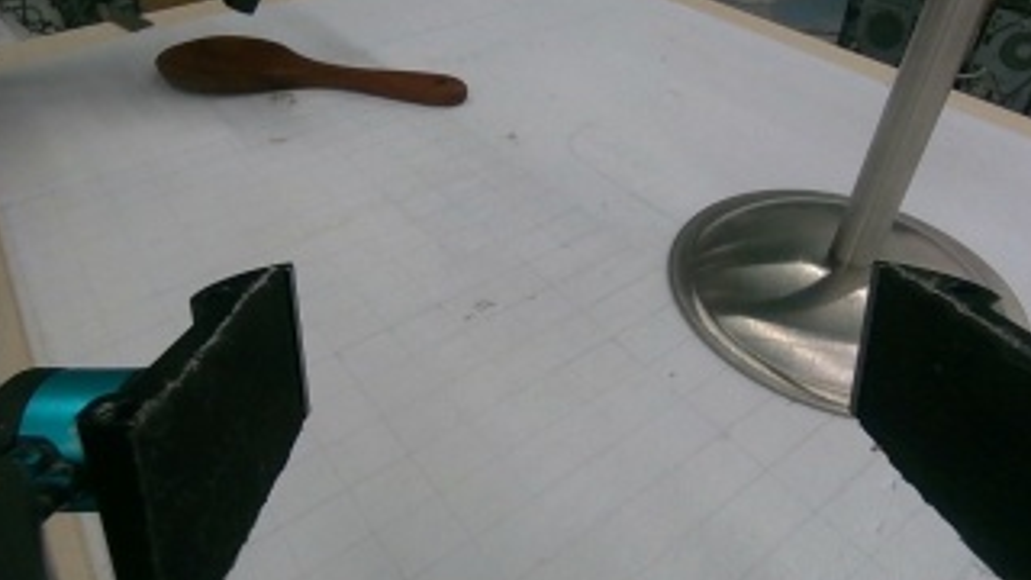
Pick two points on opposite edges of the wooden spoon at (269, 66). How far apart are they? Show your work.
True size ~ 20.5 cm
Endpoints: (159, 61), (455, 77)
Size in the image = sqrt((455 - 159)**2 + (77 - 61)**2) = 296 px
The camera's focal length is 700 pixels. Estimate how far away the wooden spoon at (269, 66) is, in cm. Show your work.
Depth = focal length * true size / size in the image = 700 * 20.5 / 296 = 48.5 cm
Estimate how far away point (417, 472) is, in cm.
23.6
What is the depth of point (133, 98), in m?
0.45
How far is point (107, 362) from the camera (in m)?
0.28
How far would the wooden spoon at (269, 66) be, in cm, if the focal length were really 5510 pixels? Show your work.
Depth = focal length * true size / size in the image = 5510 * 20.5 / 296 = 381.6 cm
